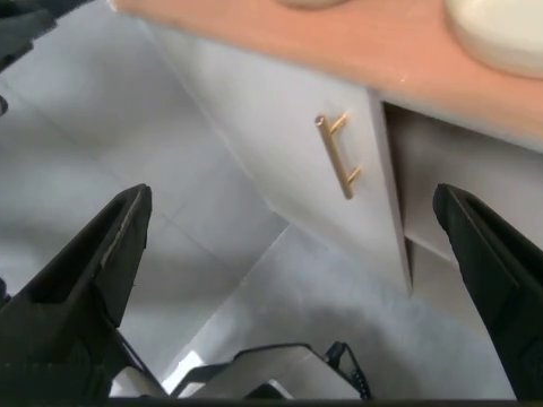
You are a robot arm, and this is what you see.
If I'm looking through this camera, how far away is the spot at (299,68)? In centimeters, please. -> 37.3 cm
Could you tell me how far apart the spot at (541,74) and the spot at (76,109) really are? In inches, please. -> 24.2 in
